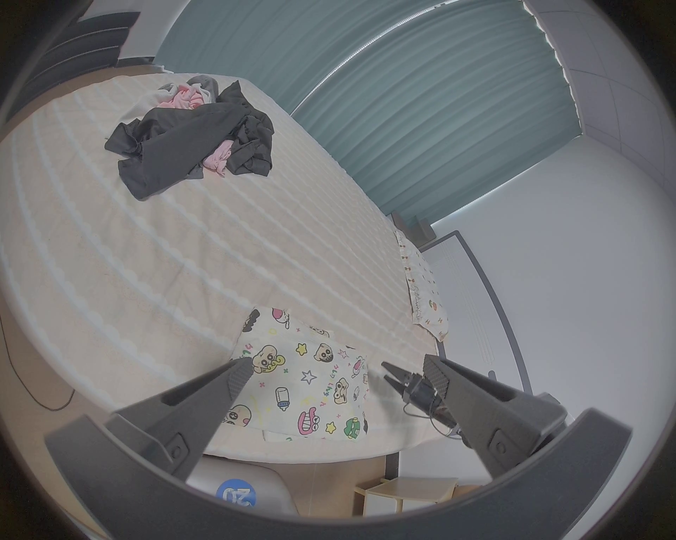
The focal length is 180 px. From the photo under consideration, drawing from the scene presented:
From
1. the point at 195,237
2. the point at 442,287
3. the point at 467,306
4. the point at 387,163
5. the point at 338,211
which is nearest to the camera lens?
the point at 195,237

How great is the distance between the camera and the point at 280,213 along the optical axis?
1.565 feet

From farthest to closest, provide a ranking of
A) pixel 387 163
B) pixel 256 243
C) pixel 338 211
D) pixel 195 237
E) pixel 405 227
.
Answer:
pixel 405 227, pixel 387 163, pixel 338 211, pixel 256 243, pixel 195 237

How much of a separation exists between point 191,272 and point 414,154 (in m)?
1.718

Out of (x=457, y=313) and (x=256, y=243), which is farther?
(x=457, y=313)

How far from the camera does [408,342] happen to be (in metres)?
0.710

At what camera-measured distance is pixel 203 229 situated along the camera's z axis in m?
0.290

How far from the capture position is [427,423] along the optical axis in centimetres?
55.0

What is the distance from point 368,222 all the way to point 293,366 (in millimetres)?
910

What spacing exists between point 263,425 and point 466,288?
139.1cm

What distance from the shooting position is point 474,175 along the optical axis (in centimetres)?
134.2

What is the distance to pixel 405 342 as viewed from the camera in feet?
2.233

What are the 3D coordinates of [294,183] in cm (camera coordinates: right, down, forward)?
(-15.1, -30.8, 60.3)

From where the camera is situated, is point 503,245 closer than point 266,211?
No

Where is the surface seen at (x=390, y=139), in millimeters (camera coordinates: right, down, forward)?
(443, -1069, 1263)

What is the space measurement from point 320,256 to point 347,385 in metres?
0.340

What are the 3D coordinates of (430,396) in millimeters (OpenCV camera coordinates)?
(202, 274, 319)

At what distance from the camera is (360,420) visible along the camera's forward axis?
32.1 cm

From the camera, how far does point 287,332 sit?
293mm

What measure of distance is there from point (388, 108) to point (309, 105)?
614mm

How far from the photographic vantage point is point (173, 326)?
0.632 feet

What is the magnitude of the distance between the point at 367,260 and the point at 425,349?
0.545 metres

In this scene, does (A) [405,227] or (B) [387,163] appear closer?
(B) [387,163]
